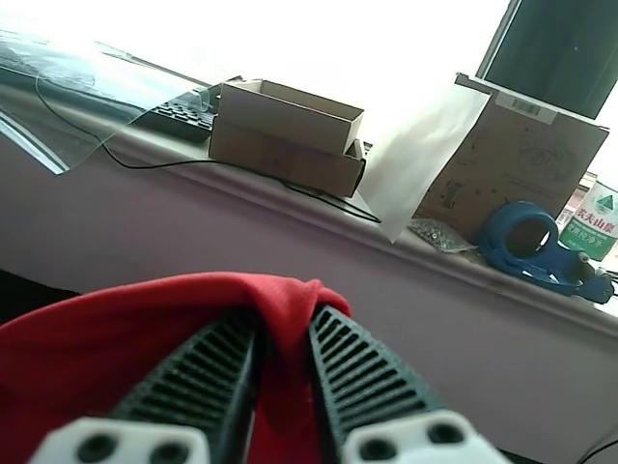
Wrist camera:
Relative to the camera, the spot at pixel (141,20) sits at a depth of 89 centimeters.
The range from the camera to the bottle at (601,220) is 56 centimeters.
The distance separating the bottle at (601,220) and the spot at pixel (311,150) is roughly 38 centimeters.
